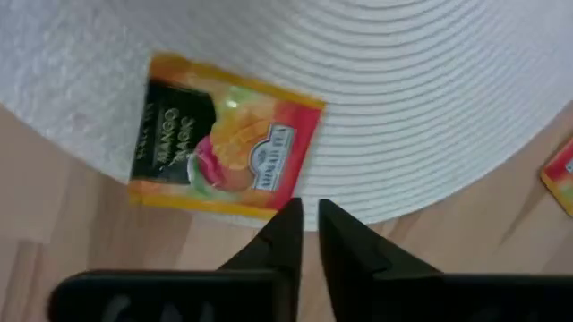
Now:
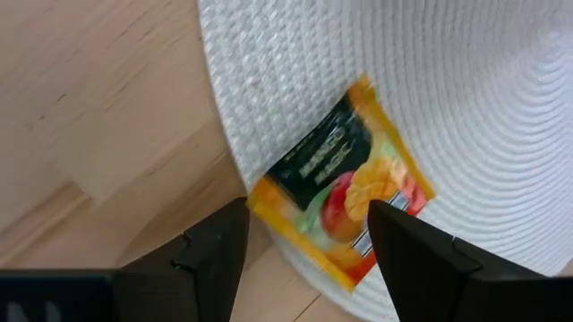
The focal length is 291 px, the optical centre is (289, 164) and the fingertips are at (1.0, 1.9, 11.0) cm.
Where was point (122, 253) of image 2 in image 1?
[86, 268]
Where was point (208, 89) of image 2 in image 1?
[48, 142]
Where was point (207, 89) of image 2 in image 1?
[48, 142]
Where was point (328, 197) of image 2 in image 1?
[199, 165]
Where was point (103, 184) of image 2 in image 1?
[40, 234]
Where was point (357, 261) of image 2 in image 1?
[269, 196]
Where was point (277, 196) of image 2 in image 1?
[157, 184]
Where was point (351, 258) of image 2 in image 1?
[262, 196]
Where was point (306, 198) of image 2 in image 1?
[182, 174]
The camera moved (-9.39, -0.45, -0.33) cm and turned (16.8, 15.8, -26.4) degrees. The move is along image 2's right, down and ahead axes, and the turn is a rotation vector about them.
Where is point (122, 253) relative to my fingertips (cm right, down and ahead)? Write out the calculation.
Same point in image 1: (86, 268)
Lens distortion: small
Corrected for the turn = (86, 268) rotated by (-16.8, -15.8, 26.4) degrees = (-176, 247)
Disparity in x = -176 - 122 = -298 px
Pixels from centre = -176 - 289 = -465 px
Depth = (focal length * move right - pixels from centre * move ahead) / disparity = (291 * (-9.39) - (-465) * (-0.33)) / (-298) = (-2732.49 - 153.45) / (-298) = -2885.94 / (-298) = 9.7 cm
Right of the camera = (x - centre x) * depth / focal length = (122 - 289) * 9.7 / 291 = -5.6 cm
Down from the camera = (y - centre y) * depth / focal length = (253 - 164) * 9.7 / 291 = 3.0 cm
From the fingertips = (right, down, depth) - fingertips = (-5.6, 3.0, 9.7) - (1.0, 1.9, 11.0) = (-6.6, 1.1, -1.3) cm
Between the fingers? no
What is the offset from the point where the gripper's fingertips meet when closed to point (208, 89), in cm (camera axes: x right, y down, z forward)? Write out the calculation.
Same point in image 1: (48, 142)
Lens distortion: small
Corrected for the turn = (48, 142) rotated by (-16.8, -15.8, 26.4) degrees = (-83, 75)
Disparity in x = -83 - 208 = -291 px
Pixels from centre = -83 - 289 = -372 px
Depth = (focal length * move right - pixels from centre * move ahead) / disparity = (291 * (-9.39) - (-372) * (-0.33)) / (-291) = (-2732.49 - 122.76) / (-291) = -2855.25 / (-291) = 9.8 cm
Right of the camera = (x - centre x) * depth / focal length = (208 - 289) * 9.8 / 291 = -2.7 cm
Down from the camera = (y - centre y) * depth / focal length = (89 - 164) * 9.8 / 291 = -2.5 cm
From the fingertips = (right, down, depth) - fingertips = (-2.7, -2.5, 9.8) - (1.0, 1.9, 11.0) = (-3.7, -4.4, -1.2) cm
Between the fingers? no
